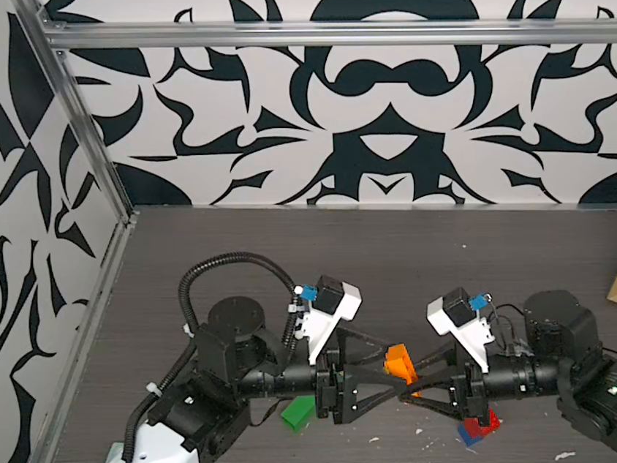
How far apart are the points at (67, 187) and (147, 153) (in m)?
0.180
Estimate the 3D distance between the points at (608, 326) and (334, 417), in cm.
67.5
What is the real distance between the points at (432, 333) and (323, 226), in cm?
70.4
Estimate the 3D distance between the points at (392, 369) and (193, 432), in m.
0.228
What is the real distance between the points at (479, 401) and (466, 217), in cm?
71.7
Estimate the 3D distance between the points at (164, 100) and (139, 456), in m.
0.770
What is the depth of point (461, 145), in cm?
114.9
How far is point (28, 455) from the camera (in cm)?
93.0
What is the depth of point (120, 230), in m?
1.257
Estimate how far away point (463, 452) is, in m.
0.895
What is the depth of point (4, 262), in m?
0.871
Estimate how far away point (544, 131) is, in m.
1.132
